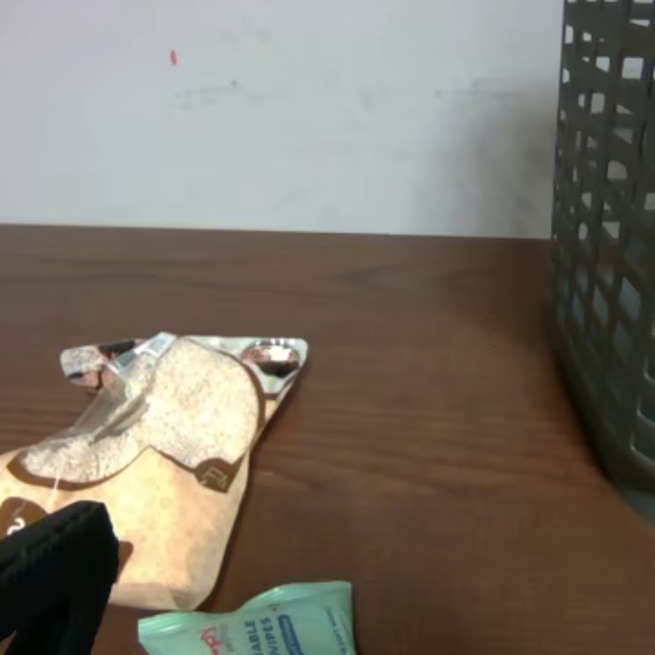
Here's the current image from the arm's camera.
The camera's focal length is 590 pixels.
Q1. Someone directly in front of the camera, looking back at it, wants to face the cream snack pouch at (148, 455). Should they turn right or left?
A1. right

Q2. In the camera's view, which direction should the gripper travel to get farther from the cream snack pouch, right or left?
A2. right

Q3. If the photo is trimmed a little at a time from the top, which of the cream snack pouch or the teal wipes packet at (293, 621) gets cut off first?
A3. the cream snack pouch

